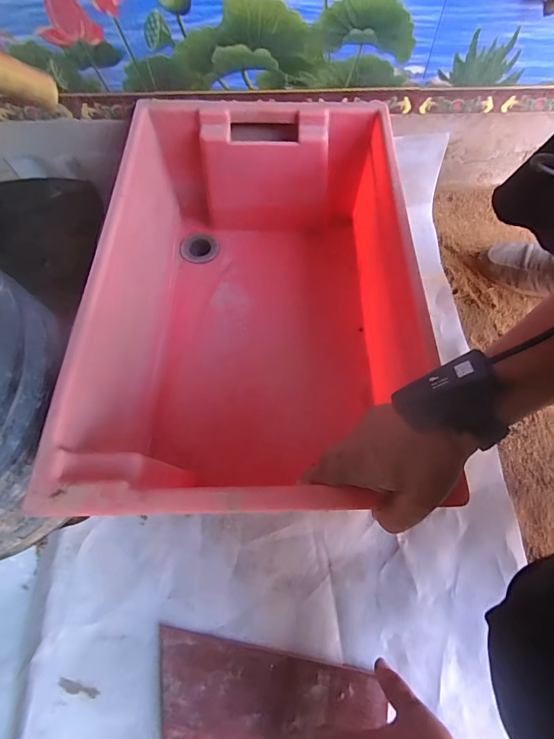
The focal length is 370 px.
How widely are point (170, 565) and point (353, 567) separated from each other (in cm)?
24.1

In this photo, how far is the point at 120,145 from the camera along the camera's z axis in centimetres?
64.0

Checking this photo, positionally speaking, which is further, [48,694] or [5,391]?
[48,694]

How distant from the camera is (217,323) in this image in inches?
24.62

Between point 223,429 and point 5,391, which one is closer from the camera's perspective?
point 5,391

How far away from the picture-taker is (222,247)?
0.689 m

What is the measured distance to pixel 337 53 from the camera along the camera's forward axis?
518 millimetres

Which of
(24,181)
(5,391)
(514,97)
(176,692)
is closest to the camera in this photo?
(5,391)

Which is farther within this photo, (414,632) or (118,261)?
(118,261)

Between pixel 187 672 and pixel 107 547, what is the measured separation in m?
0.179

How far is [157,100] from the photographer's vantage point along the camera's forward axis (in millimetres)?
570

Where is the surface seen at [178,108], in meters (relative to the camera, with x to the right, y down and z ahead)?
(-0.146, -0.392, 0.571)

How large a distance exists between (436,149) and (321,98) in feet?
0.742

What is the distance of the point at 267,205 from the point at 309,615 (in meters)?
0.634

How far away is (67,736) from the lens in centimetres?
41.5

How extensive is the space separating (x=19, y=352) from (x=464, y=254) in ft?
2.328

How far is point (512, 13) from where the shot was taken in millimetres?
469

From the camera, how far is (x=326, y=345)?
609mm

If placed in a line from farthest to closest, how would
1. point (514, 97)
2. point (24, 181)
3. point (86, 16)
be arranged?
1. point (24, 181)
2. point (514, 97)
3. point (86, 16)

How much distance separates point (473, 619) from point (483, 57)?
75.6cm

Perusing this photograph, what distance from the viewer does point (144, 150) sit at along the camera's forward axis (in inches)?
22.74

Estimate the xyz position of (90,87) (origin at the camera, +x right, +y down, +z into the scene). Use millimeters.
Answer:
(-271, -412, 563)

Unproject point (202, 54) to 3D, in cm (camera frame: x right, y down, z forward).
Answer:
(-10.0, -43.5, 52.2)
